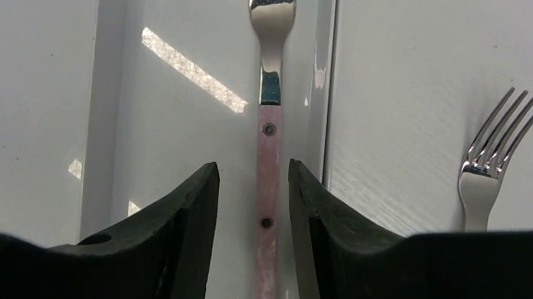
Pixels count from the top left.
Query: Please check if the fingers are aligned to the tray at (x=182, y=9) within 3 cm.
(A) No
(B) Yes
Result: A
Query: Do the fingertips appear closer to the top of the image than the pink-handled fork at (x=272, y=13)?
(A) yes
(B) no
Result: B
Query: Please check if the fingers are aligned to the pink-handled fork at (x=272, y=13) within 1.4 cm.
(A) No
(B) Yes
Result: A
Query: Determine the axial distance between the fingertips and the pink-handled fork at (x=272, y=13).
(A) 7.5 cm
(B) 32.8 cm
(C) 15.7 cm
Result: A
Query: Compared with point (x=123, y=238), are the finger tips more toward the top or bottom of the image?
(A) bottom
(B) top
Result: B
